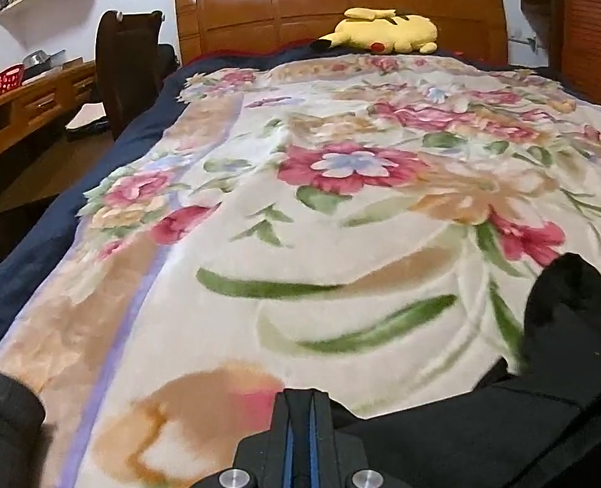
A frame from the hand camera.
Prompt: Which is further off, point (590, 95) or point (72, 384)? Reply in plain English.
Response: That would be point (590, 95).

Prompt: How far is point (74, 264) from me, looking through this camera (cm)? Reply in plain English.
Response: Around 36.2 centimeters.

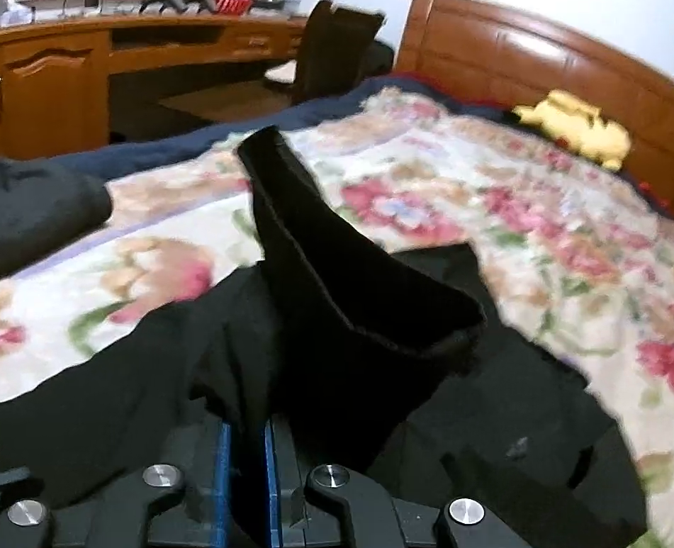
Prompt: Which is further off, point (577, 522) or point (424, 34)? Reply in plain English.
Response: That would be point (424, 34).

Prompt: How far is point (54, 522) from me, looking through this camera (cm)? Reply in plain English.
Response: Around 5.7 centimeters.

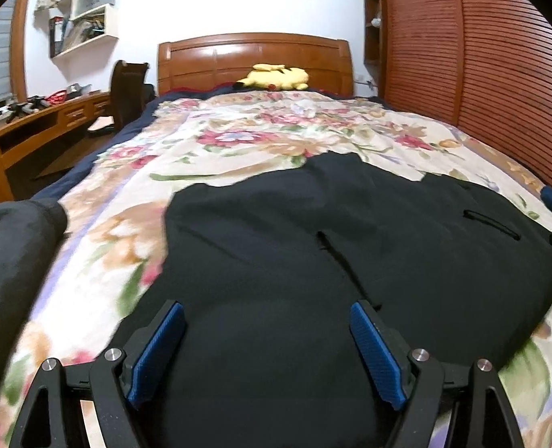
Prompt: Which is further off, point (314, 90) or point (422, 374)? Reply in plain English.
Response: That would be point (314, 90).

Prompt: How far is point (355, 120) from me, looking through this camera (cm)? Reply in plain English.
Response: Around 82.8 centimeters.

